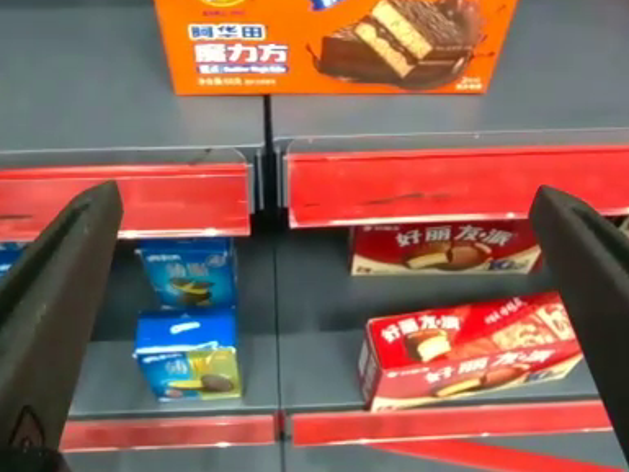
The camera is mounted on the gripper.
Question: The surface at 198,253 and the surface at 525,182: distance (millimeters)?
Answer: Close to 364 millimeters.

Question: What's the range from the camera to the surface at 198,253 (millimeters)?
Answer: Estimated at 564 millimeters.

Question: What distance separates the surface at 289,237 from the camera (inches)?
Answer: Maybe 28.5 inches.

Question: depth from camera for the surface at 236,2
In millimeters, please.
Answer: Approximately 258 millimeters.

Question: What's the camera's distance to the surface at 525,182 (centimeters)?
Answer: Approximately 29.3 centimeters.

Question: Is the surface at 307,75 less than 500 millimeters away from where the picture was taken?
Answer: yes

